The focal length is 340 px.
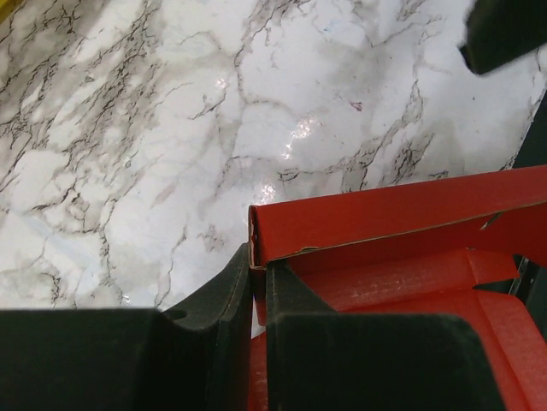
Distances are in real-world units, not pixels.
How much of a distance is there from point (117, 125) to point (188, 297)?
0.172m

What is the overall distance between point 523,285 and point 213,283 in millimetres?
201

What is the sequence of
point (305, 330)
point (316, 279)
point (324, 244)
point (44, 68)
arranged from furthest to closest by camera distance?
1. point (44, 68)
2. point (316, 279)
3. point (324, 244)
4. point (305, 330)

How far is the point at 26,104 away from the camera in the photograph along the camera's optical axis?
22.1 centimetres

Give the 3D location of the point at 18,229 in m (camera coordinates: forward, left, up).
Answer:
(0.200, 0.156, -0.012)

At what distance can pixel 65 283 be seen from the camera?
0.633 feet

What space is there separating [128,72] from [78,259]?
0.423ft

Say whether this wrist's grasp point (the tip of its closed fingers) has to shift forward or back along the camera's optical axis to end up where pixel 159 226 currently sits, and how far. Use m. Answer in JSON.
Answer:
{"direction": "forward", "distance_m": 0.054}

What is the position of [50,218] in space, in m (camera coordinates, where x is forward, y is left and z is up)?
(0.202, 0.137, -0.006)

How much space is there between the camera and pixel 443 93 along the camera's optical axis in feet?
0.756

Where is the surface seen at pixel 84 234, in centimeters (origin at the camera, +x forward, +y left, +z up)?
(20.0, 11.6, -1.5)

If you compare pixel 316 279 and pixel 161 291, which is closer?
pixel 316 279

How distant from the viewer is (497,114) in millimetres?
227

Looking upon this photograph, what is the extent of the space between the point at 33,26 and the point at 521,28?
0.295 m

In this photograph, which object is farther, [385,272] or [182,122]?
[182,122]

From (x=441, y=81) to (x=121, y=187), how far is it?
0.227 meters

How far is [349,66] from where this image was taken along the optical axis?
0.767 feet

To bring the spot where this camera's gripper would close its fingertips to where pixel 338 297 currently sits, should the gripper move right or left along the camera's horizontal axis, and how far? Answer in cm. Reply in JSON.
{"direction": "right", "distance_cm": 3.7}

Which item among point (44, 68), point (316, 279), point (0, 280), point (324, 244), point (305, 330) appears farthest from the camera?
point (44, 68)

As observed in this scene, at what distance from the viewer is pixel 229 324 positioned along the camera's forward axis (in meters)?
0.066

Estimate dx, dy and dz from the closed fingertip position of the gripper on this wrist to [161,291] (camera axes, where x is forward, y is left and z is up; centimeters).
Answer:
(4.4, 6.0, -2.9)

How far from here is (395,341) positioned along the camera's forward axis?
0.032 meters

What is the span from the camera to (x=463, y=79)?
0.767 ft

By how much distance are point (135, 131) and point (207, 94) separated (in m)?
0.053

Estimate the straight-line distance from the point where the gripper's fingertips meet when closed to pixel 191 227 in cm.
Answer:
7.0

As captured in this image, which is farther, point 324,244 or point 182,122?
point 182,122

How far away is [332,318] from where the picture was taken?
33 mm
